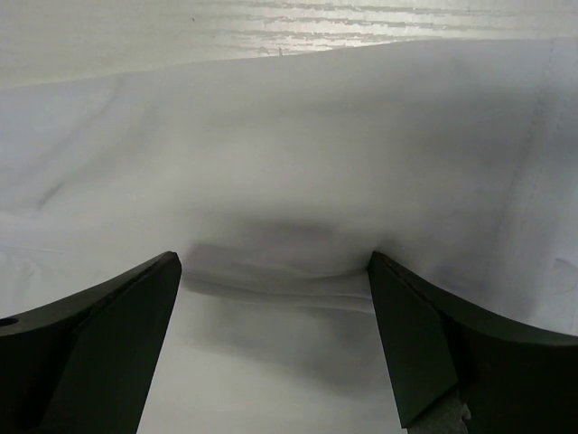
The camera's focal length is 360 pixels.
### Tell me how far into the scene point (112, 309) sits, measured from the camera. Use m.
Somewhere near 0.092 m.

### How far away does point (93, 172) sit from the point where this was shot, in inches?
Looks like 6.7 in.

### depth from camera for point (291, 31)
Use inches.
Its depth is about 5.1 in.

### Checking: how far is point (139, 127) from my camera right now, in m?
0.157 m or so.

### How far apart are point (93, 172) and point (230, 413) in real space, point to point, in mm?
About 151 mm, straight-line.

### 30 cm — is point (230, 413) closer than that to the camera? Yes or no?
yes

